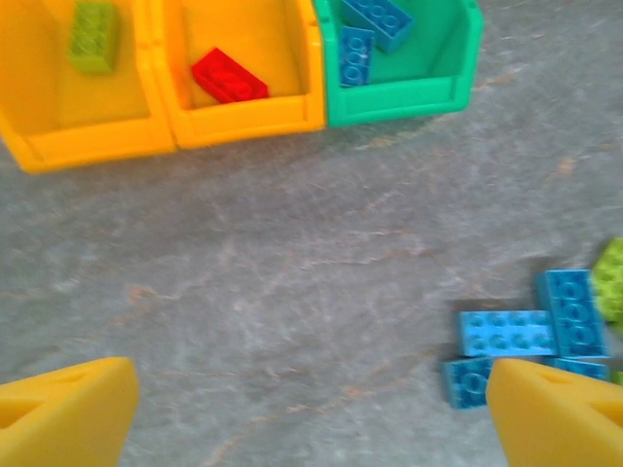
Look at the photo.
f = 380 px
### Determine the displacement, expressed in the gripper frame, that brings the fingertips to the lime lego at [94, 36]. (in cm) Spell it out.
nineteen centimetres left / eight centimetres up / thirty-one centimetres forward

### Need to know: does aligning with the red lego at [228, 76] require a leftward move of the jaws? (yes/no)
yes

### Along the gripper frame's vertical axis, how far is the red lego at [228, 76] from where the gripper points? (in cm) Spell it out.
five centimetres up

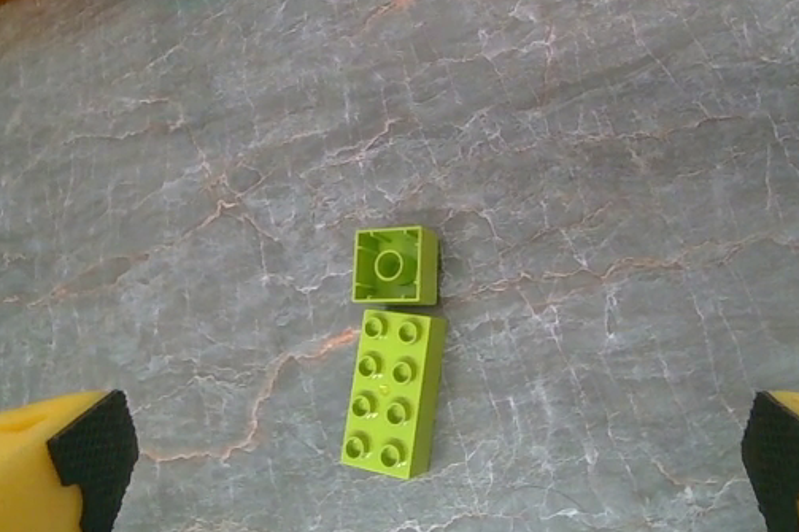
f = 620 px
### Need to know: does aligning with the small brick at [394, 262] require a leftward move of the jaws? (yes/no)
yes

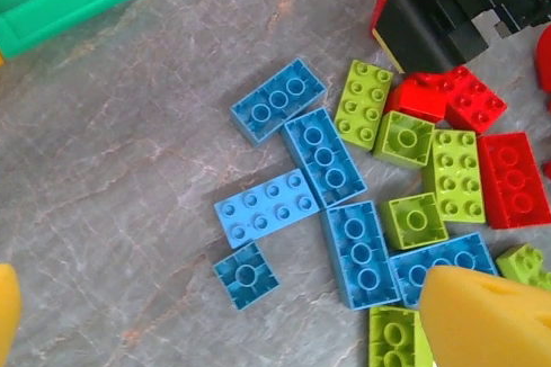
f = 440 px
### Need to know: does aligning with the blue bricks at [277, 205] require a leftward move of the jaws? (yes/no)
no

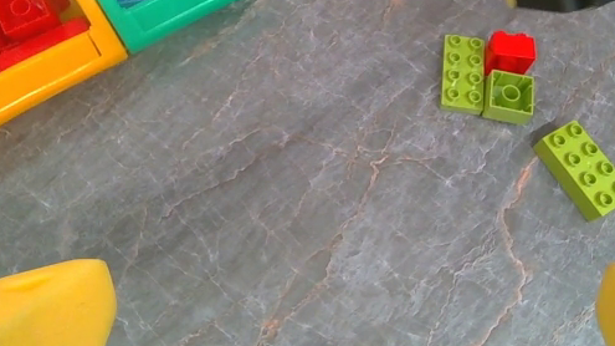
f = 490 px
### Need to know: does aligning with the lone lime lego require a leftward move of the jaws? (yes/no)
no

